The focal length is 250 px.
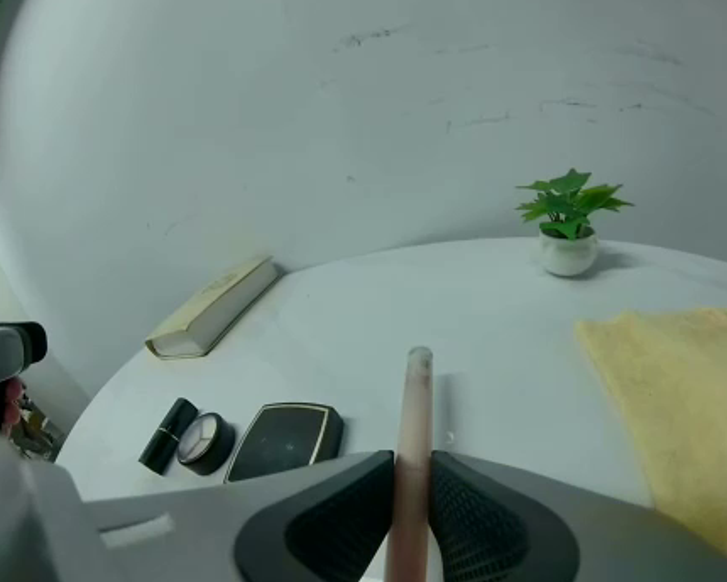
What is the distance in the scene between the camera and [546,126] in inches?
10.97

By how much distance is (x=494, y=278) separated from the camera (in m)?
0.251

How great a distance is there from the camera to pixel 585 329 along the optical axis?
0.467 feet

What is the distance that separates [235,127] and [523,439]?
1.800 feet

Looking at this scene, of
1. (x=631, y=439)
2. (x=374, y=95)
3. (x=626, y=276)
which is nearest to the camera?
(x=631, y=439)

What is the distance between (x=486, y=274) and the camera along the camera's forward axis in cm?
26.3

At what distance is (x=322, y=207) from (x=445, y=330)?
0.314 meters

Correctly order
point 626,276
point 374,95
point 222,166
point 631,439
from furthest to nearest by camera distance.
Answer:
1. point 222,166
2. point 374,95
3. point 626,276
4. point 631,439

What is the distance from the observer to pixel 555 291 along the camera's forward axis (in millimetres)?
197

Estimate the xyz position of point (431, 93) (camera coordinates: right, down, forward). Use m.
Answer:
(0.081, -0.276, 0.308)

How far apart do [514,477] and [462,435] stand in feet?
0.190

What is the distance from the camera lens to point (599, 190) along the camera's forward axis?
0.164 metres

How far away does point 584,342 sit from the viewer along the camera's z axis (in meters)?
0.137

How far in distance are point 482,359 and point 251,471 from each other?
17.0cm

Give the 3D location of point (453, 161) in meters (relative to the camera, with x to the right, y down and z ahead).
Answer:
(0.123, -0.192, 0.344)

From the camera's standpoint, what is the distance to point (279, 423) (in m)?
0.154

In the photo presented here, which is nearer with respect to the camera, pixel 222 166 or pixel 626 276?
pixel 626 276

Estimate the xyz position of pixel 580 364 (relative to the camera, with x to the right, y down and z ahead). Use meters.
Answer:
(0.141, 0.045, 0.125)

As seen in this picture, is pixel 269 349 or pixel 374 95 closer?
pixel 269 349

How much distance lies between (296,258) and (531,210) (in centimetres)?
39.8

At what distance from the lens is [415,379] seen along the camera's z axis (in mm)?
123

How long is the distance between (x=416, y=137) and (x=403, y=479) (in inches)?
15.65

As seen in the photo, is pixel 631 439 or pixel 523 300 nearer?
pixel 631 439
